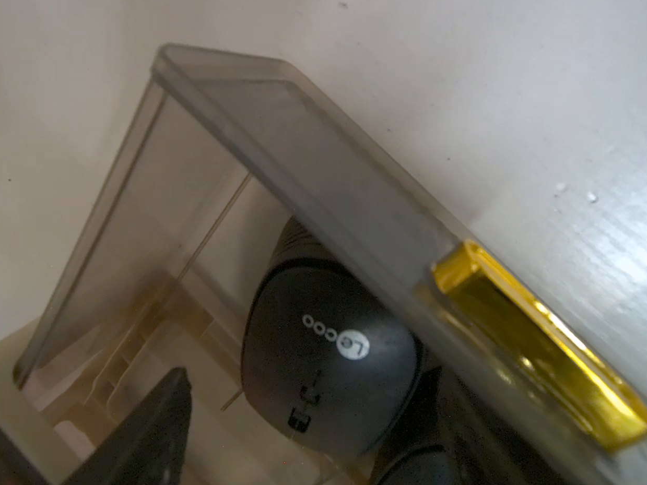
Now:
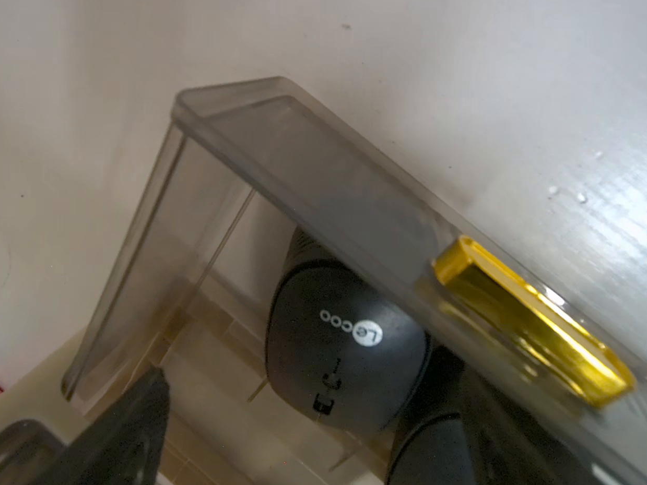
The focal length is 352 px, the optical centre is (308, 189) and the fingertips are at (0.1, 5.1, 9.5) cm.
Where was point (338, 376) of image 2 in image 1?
[317, 390]
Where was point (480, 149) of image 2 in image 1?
[484, 142]
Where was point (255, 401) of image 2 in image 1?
[229, 411]
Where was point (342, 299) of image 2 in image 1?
[328, 304]
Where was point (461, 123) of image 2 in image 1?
[464, 113]
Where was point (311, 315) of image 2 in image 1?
[292, 319]
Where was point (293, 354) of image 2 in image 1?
[270, 362]
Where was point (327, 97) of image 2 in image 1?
[330, 87]
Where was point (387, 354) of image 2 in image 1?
[373, 371]
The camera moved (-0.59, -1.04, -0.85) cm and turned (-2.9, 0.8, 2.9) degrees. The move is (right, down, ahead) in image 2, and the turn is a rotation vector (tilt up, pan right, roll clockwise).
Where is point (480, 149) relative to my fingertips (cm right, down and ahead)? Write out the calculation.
Match in image 1: (484, 142)
Lens distortion: small
With the camera's turn undone = (484, 142) rotated by (2.9, -0.8, -2.9) degrees = (476, 115)
Parallax in y = 115 - 149 = -34 px
Pixels from centre = 115 - 189 = -74 px
Depth = (focal length * move down - pixels from centre * move ahead) / parallax = (352 * (-1.04) - (-74) * (-0.85)) / (-34) = (-366.08 - 62.9) / (-34) = -428.98 / (-34) = 12.6 cm
Right of the camera = (x - centre x) * depth / focal length = (480 - 308) * 12.6 / 352 = 6.2 cm
Down from the camera = (y - centre y) * depth / focal length = (149 - 189) * 12.6 / 352 = -1.4 cm
From the fingertips = (right, down, depth) - fingertips = (6.2, -1.4, 12.6) - (0.1, 5.1, 9.5) = (6.1, -6.5, 3.1) cm
Between the fingers? no
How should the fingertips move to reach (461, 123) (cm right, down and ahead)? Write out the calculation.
Match in image 1: (464, 113)
Lens distortion: small
With the camera's turn undone = (464, 113) rotated by (2.9, -0.8, -2.9) degrees = (456, 87)
Parallax in y = 87 - 123 = -36 px
Pixels from centre = 87 - 189 = -102 px
Depth = (focal length * move down - pixels from centre * move ahead) / parallax = (352 * (-1.04) - (-102) * (-0.85)) / (-36) = (-366.08 - 86.7) / (-36) = -452.78 / (-36) = 12.6 cm
Right of the camera: about 5.5 cm
Down from the camera: about -2.2 cm
From the fingertips = (right, down, depth) - fingertips = (5.5, -2.2, 12.6) - (0.1, 5.1, 9.5) = (5.4, -7.3, 3.1) cm
Between the fingers? no
